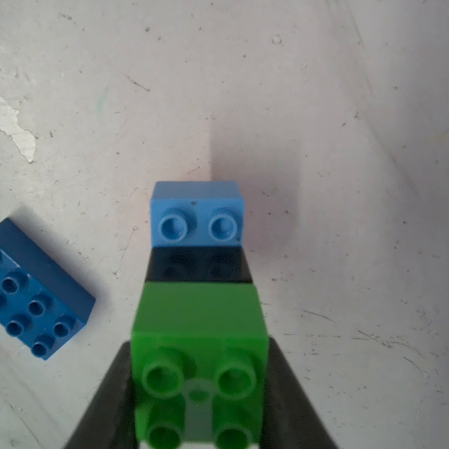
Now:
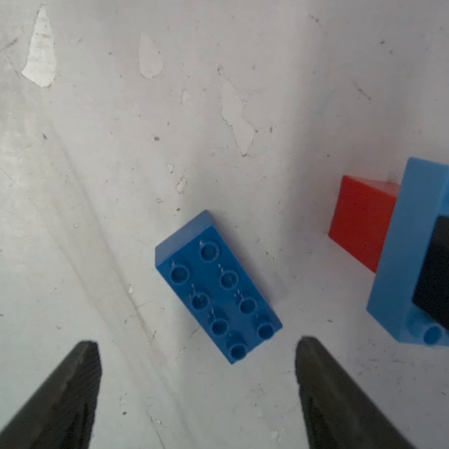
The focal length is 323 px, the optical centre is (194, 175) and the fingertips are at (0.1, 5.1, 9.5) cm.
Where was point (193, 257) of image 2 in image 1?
out of view
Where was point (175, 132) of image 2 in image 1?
out of view
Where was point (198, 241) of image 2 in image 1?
out of view
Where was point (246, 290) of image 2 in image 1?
[39, 293]
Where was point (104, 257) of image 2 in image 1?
out of view
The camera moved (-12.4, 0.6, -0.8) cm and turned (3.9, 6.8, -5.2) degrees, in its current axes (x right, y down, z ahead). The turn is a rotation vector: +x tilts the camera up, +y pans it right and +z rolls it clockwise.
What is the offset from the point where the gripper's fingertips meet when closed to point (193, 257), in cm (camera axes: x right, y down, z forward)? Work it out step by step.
In image 1: out of view, so can't triangulate
Estimated depth: about 14.6 cm
Right of the camera: about -0.1 cm
Down from the camera: about 3.5 cm
Offset = (right, down, depth) - fingertips = (-0.1, 3.5, 14.6) - (0.1, 5.1, 9.5) = (-0.2, -1.6, 5.1) cm
Between the fingers? no
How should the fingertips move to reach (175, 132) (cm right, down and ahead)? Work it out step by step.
In image 1: out of view, so can't triangulate
Estimated depth: about 15.3 cm
Right of the camera = (x - centre x) * depth / focal length = (175 - 194) * 15.3 / 323 = -0.9 cm
Down from the camera = (y - centre y) * depth / focal length = (132 - 175) * 15.3 / 323 = -2.0 cm
Offset = (right, down, depth) - fingertips = (-0.9, -2.0, 15.3) - (0.1, 5.1, 9.5) = (-1.0, -7.1, 5.8) cm
Between the fingers? no
